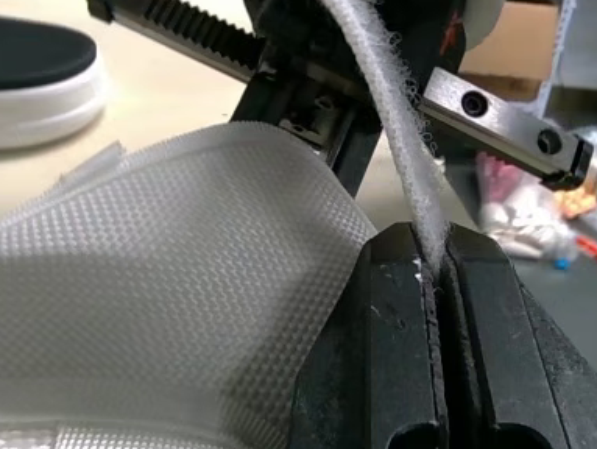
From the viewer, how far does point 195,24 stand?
0.149 meters

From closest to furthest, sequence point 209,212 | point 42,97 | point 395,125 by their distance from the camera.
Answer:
point 395,125 → point 209,212 → point 42,97

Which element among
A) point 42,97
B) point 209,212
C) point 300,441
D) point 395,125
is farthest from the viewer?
point 42,97

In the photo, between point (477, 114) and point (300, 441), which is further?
point (477, 114)

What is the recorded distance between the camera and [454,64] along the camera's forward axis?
0.136 meters

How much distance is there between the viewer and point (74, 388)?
9.6 cm

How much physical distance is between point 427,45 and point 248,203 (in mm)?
47

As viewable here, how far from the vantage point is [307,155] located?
0.375 feet

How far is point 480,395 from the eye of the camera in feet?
0.197

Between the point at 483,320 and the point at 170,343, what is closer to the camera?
the point at 483,320

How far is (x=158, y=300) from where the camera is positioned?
100 millimetres

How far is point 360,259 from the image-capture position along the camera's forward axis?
0.079 metres

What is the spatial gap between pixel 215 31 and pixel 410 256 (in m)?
0.094

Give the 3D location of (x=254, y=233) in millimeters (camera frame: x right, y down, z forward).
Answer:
(-7, 1, 105)

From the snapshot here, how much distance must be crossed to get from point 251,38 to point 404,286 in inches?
3.79

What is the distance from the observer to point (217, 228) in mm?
105

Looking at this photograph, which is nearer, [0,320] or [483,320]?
[483,320]

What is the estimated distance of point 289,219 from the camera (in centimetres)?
10.6

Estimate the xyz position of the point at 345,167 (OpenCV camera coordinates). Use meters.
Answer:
(0.011, -0.013, 0.135)

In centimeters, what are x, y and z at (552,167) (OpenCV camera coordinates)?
(5.6, -1.3, 12.9)

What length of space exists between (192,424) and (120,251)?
3.0cm

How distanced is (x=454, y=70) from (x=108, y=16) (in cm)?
8.6
